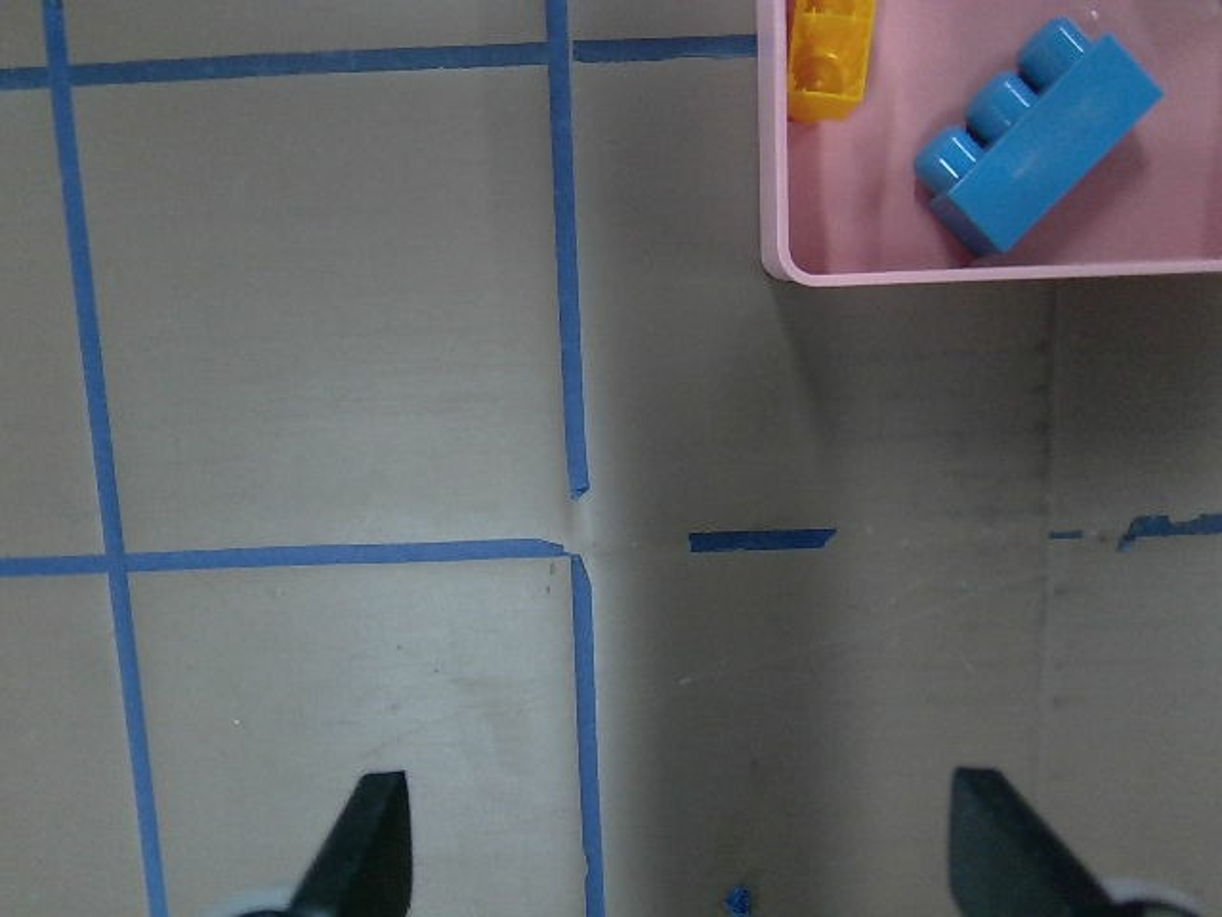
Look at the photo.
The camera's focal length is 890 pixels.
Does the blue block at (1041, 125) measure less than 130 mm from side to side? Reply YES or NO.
YES

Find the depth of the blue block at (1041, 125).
about 15.2 in

